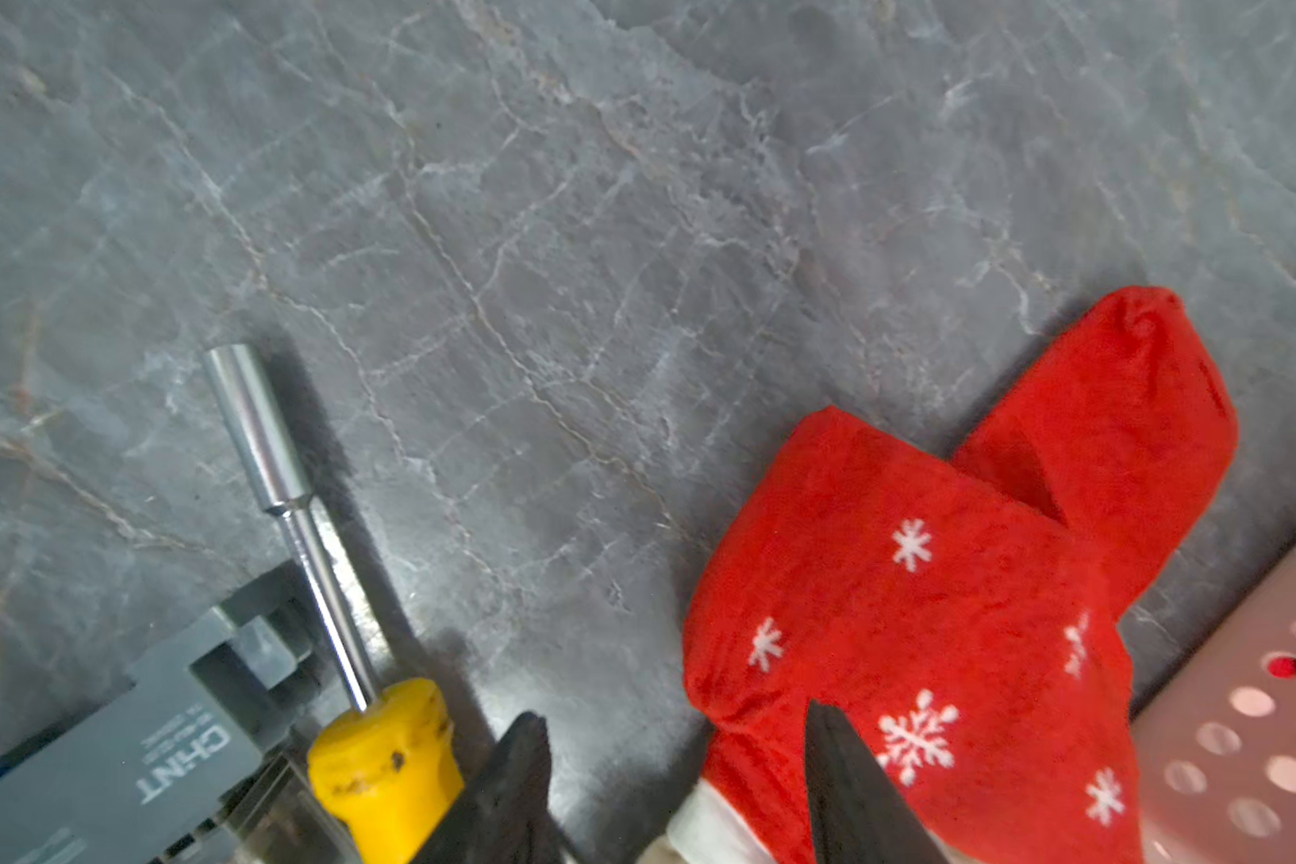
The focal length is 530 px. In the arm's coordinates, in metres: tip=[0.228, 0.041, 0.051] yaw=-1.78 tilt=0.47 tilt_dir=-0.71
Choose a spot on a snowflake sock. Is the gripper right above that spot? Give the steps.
Snowflake sock: at (936, 612)
Where the gripper would land: (633, 645)
Offset right in the image ≈ 0.069 m
Offset up in the image ≈ 0.011 m
Image right, in the arm's axes = (cos(yaw), sin(yaw)) = (cos(-1.78), sin(-1.78)) = (-0.208, -0.978)
Image up, in the arm's axes = (-sin(yaw), cos(yaw)) = (0.978, -0.208)
Move = offset right × image right + offset up × image up = 0.069 × (-0.208, -0.978) + 0.011 × (0.978, -0.208) = (-0.004, -0.070) m
New position = tip + move = (0.228, 0.041) + (-0.004, -0.070) = (0.224, -0.029) m
Length of the move = √((-0.004)² + (-0.070)²) = 0.070 m
Lined up (within 0.02 m)? 0.070 ≥ 0.02, so no
